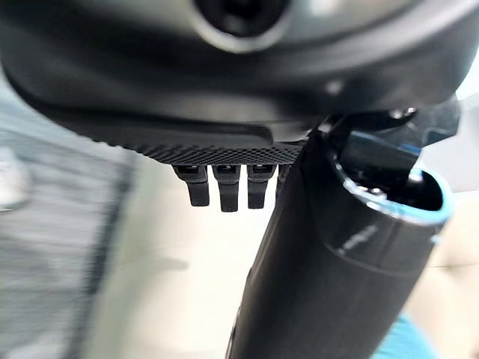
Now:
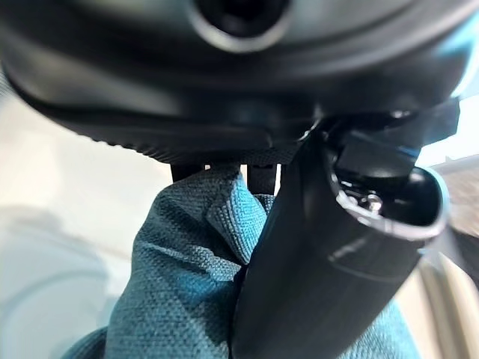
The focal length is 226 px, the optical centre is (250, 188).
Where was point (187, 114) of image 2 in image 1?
on the gripper
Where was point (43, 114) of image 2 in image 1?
on the gripper
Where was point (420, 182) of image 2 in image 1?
on the gripper
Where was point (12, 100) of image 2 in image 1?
hidden
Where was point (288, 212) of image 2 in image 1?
on the gripper
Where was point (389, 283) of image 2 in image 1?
on the gripper
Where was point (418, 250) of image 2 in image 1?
on the gripper
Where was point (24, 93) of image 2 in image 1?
on the gripper
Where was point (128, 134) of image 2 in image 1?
on the gripper
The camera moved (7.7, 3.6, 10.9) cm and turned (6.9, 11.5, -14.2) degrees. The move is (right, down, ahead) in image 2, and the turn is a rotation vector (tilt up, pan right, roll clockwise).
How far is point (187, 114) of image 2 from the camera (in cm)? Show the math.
In image 1: it moves with the camera, so can't triangulate
Depth ≈ 5.7 cm
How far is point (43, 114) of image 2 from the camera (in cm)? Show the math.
In image 1: it moves with the camera, so can't triangulate
Depth ≈ 5.7 cm
